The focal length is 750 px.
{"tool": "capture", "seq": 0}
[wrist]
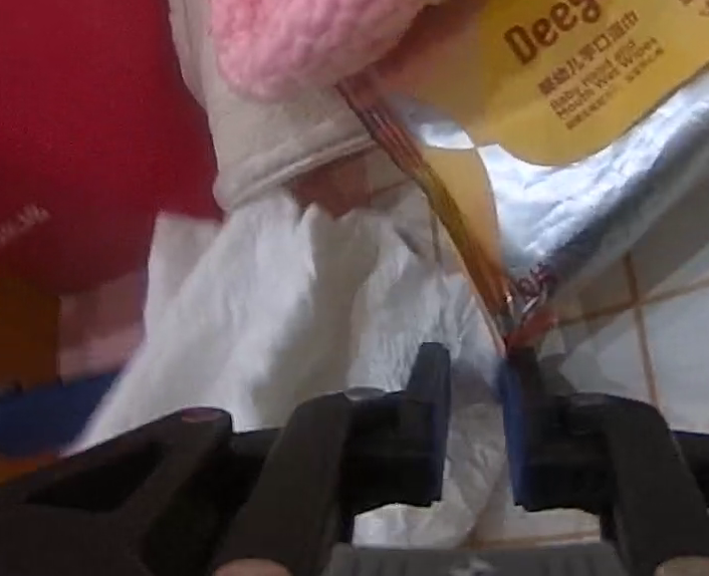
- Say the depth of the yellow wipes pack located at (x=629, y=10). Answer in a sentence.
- That's 133 millimeters.
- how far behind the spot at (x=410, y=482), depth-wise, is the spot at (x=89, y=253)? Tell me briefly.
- 183 millimeters behind.
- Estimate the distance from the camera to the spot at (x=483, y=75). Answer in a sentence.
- The depth is 153 millimeters.
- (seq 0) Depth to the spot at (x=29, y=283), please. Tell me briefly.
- Close to 302 millimeters.
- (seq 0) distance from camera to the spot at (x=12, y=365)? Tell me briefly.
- 313 millimeters.
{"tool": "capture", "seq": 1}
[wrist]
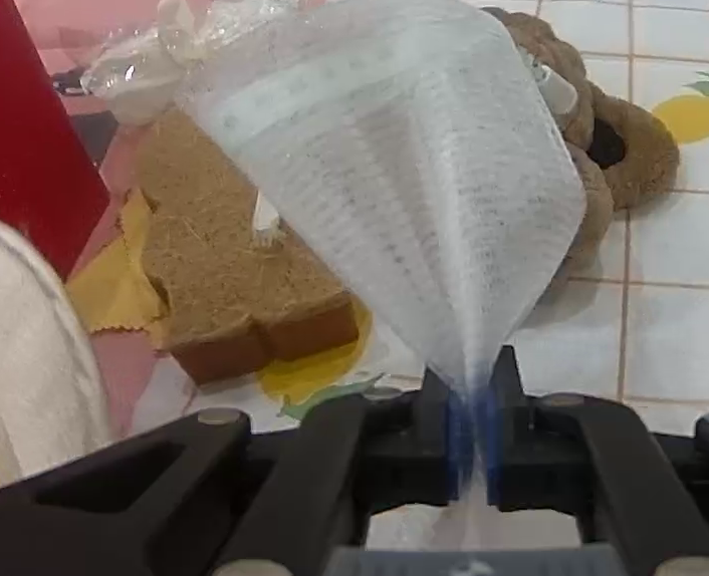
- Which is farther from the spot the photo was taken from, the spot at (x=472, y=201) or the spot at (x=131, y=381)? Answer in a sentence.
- The farther one is the spot at (x=131, y=381).
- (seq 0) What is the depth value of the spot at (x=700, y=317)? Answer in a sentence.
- I'd say 141 millimeters.
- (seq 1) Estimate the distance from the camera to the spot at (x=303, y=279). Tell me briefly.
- Estimated at 244 millimeters.
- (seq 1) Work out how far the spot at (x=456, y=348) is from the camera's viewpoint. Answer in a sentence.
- It's 105 millimeters away.
